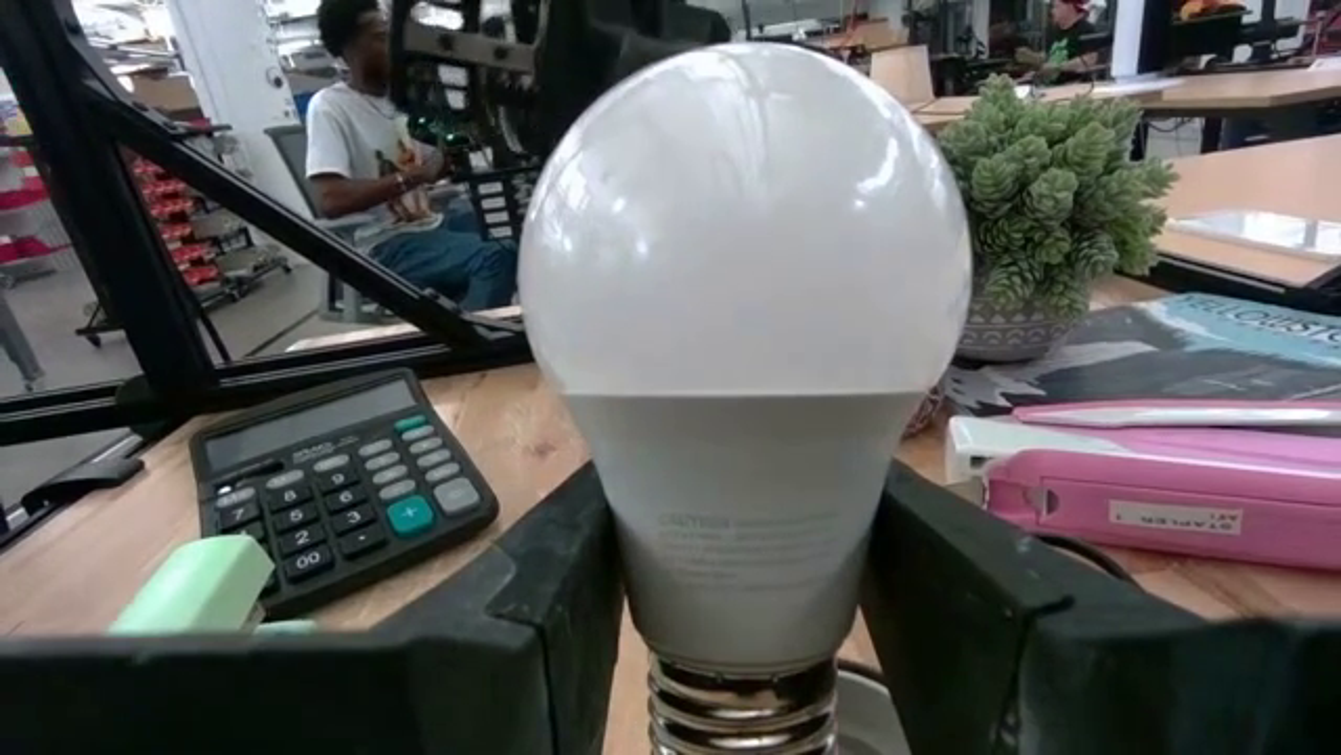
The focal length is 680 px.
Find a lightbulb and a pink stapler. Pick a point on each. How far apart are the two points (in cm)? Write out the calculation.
Lightbulb: at (746, 275), depth ≈ 7.0 cm
Pink stapler: at (1203, 479), depth ≈ 22.5 cm
Gap across the image ≈ 17.6 cm
Depth gap = 22.5 - 7.0 = 15.5 cm
Distance = √(gap across the image² + depth gap²) = √(17.6² + 15.5²) = 23.5 cm
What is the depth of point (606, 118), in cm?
7.8
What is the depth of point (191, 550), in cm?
22.5
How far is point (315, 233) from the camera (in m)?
0.483
